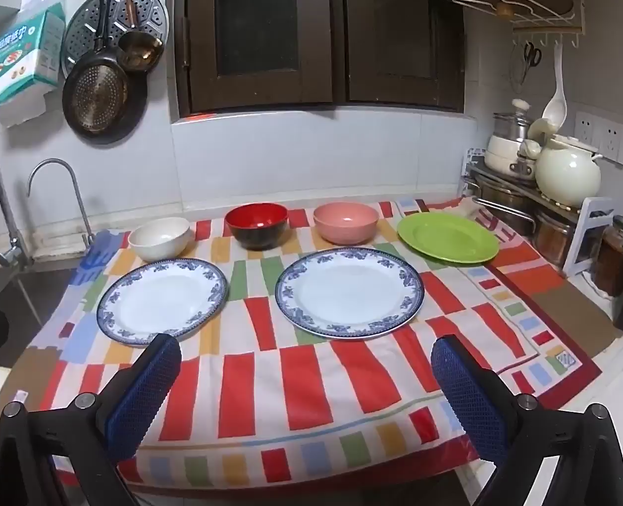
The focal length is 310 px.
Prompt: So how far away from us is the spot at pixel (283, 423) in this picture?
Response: 26.7 centimetres.

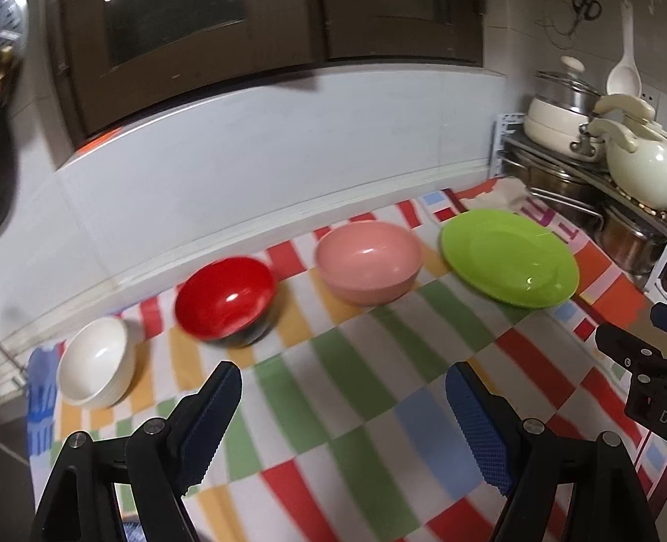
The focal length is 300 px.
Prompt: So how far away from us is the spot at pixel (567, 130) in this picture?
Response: 35.4 centimetres.

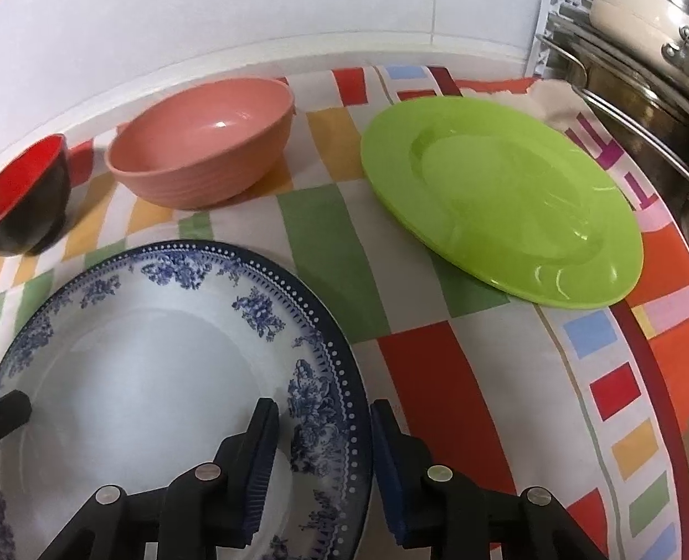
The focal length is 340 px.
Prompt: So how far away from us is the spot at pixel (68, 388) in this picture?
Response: 12.9 centimetres.

